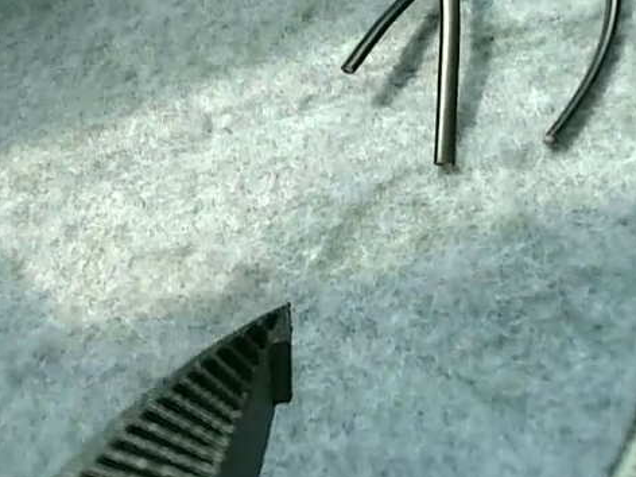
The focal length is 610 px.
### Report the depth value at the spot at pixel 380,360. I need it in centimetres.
14.0 centimetres

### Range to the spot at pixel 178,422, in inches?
3.7 inches

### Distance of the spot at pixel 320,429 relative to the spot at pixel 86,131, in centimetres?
11.6 centimetres

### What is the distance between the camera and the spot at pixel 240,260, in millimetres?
157 millimetres

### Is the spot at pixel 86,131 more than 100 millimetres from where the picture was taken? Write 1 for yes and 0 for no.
1

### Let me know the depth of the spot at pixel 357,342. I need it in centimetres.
14.2 centimetres

